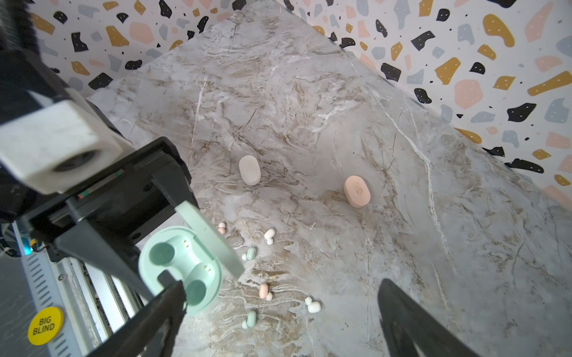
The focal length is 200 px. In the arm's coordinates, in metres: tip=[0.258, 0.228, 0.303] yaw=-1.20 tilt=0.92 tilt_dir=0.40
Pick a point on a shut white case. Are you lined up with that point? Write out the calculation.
Shut white case: at (249, 170)
Going straight down, the gripper lands at: (285, 282)
Gap right in the picture ≈ -0.070 m
Gap up in the picture ≈ 0.195 m
Picture right, in the arm's axes = (cos(yaw), sin(yaw)) = (cos(-1.20), sin(-1.20)) = (0.362, -0.932)
Picture up, in the arm's axes = (-sin(yaw), cos(yaw)) = (0.932, 0.362)
Move = gap right × picture right + gap up × picture up = -0.070 × (0.362, -0.932) + 0.195 × (0.932, 0.362) = (0.156, 0.136) m
Target = tip + move = (0.258, 0.228) + (0.156, 0.136) = (0.414, 0.364) m
Distance to move = √(0.156² + 0.136²) = 0.207 m
Lined up (within 0.02 m)? 0.207 ≥ 0.02, so no
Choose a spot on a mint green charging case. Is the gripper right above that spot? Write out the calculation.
Mint green charging case: at (179, 268)
Going straight down, the gripper lands at: (285, 282)
Gap right in the picture ≈ -0.067 m
Gap up in the picture ≈ 0.010 m
Picture right, in the arm's axes = (cos(yaw), sin(yaw)) = (cos(-1.20), sin(-1.20)) = (0.362, -0.932)
Picture up, in the arm's axes = (-sin(yaw), cos(yaw)) = (0.932, 0.362)
Move = gap right × picture right + gap up × picture up = -0.067 × (0.362, -0.932) + 0.010 × (0.932, 0.362) = (-0.015, 0.066) m
Target = tip + move = (0.258, 0.228) + (-0.015, 0.066) = (0.243, 0.294) m
Distance to move = √((-0.015)² + 0.066²) = 0.068 m
Lined up (within 0.02 m)? 0.068 ≥ 0.02, so no
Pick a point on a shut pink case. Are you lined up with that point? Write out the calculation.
Shut pink case: at (357, 190)
Going straight down, the gripper lands at: (285, 282)
Gap right in the picture ≈ 0.141 m
Gap up in the picture ≈ 0.148 m
Picture right, in the arm's axes = (cos(yaw), sin(yaw)) = (cos(-1.20), sin(-1.20)) = (0.362, -0.932)
Picture up, in the arm's axes = (-sin(yaw), cos(yaw)) = (0.932, 0.362)
Move = gap right × picture right + gap up × picture up = 0.141 × (0.362, -0.932) + 0.148 × (0.932, 0.362) = (0.189, -0.078) m
Target = tip + move = (0.258, 0.228) + (0.189, -0.078) = (0.447, 0.150) m
Distance to move = √(0.189² + (-0.078)²) = 0.204 m
Lined up (within 0.02 m)? 0.204 ≥ 0.02, so no
